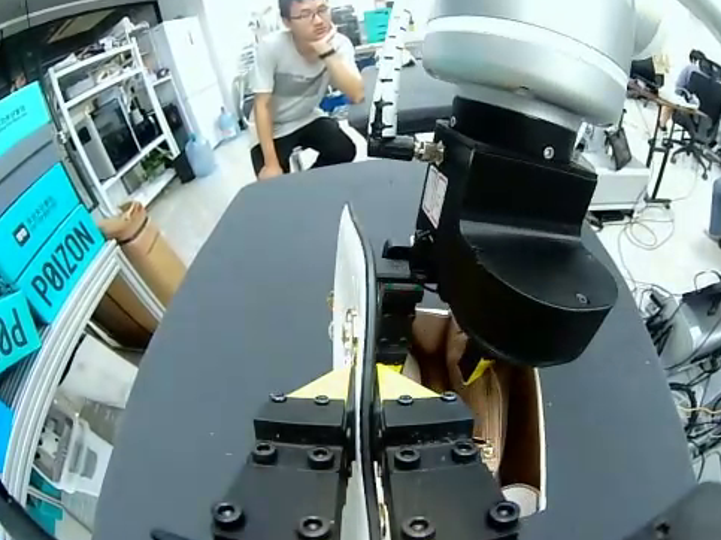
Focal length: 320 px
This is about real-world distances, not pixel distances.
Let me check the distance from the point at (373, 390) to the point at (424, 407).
That's roughly 2.2 centimetres.
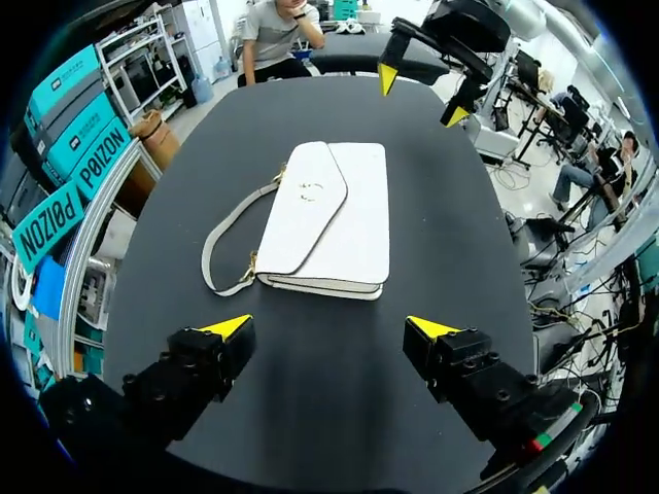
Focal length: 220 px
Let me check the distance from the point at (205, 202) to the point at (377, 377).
That's roughly 35.5 centimetres.
